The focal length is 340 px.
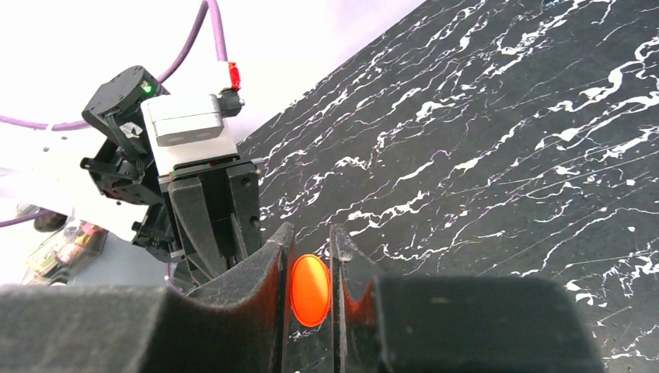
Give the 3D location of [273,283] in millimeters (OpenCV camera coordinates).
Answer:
(-17, 28, 101)

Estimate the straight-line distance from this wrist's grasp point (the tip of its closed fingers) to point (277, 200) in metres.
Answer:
0.435

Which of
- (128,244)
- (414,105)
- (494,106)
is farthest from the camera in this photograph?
(128,244)

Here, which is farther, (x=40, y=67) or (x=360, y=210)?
(x=40, y=67)

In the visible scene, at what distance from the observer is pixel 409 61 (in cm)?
58.4

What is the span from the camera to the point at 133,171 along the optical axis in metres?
0.330

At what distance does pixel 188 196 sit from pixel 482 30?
0.517 meters

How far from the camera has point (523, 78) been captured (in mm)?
442

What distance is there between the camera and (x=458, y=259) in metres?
0.366

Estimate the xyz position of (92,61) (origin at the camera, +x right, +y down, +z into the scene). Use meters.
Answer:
(-0.430, -0.234, 0.603)

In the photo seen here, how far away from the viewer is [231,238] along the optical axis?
284 millimetres

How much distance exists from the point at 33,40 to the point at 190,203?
1.886 feet

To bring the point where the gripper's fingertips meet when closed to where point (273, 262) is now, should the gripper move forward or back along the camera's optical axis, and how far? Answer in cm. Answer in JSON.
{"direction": "back", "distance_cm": 4.9}

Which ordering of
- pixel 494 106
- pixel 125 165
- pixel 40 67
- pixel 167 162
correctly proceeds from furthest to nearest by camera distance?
1. pixel 40 67
2. pixel 494 106
3. pixel 125 165
4. pixel 167 162

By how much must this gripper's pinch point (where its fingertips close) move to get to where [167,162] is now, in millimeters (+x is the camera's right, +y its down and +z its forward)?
(-110, -38, 95)

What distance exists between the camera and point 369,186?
48.6 centimetres

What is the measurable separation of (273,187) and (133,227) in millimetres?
229

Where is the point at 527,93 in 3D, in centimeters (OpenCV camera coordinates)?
(25.2, -12.3, 42.6)

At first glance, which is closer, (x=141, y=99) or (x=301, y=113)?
(x=141, y=99)

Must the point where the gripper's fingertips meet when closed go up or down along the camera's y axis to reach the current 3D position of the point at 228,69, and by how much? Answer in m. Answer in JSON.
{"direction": "up", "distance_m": 0.100}

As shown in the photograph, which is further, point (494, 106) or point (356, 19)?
point (356, 19)

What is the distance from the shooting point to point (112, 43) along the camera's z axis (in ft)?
1.946

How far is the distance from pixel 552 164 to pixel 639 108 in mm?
100

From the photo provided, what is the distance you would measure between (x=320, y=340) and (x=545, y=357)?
1.342 ft

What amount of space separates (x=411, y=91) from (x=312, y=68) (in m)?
0.268

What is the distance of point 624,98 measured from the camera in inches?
14.17

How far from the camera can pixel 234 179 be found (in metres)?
0.249
